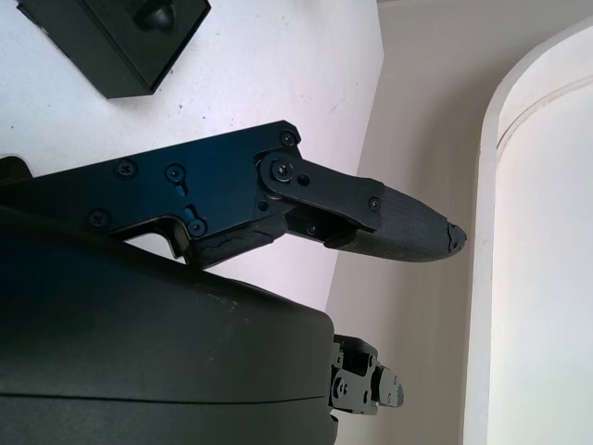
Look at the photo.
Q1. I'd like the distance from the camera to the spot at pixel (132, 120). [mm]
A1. 233 millimeters

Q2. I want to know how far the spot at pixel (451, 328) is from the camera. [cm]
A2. 66.6 centimeters

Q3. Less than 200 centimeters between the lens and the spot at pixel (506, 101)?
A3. yes

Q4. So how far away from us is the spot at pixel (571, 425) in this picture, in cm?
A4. 57.4 centimeters

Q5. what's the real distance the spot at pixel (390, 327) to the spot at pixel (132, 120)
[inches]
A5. 24.2 inches

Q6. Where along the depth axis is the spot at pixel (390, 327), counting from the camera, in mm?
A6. 710 millimeters

